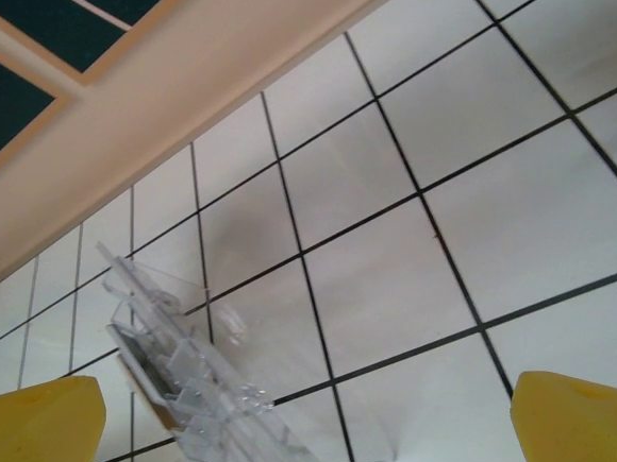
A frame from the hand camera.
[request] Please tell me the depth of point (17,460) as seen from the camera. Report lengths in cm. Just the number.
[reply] 6.5
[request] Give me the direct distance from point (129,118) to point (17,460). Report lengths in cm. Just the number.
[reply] 46.5
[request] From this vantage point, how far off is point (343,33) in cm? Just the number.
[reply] 40.2
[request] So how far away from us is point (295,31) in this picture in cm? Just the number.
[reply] 42.8
